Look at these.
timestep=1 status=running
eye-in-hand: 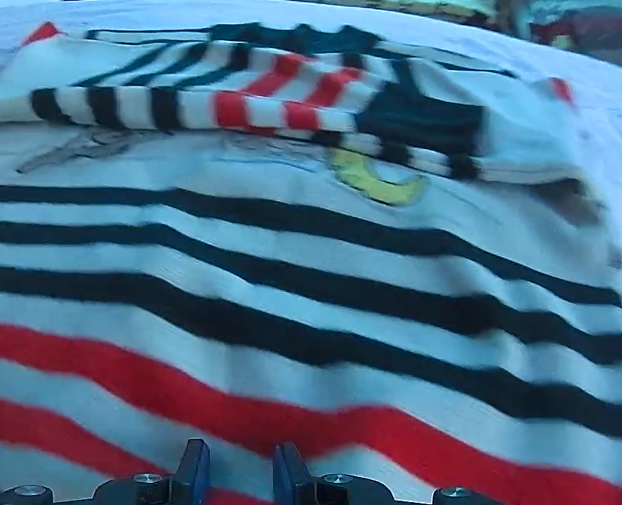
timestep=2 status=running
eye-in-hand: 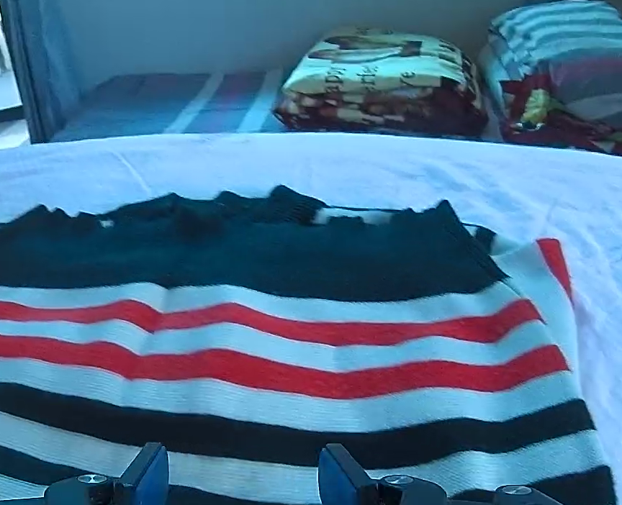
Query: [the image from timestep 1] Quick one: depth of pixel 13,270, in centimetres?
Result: 21 centimeters.
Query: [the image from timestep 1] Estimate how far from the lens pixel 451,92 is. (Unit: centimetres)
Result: 36 centimeters.
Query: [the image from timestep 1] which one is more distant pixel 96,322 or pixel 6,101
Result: Pixel 6,101.
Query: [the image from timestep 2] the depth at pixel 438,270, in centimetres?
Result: 30 centimeters.
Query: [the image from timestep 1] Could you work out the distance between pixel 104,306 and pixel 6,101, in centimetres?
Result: 20 centimeters.
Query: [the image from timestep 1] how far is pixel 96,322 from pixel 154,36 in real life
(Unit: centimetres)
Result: 37 centimeters.
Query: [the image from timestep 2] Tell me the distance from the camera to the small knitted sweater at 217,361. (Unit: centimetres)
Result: 24 centimeters.
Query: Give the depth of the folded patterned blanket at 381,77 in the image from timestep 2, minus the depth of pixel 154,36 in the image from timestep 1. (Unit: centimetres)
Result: 75 centimeters.
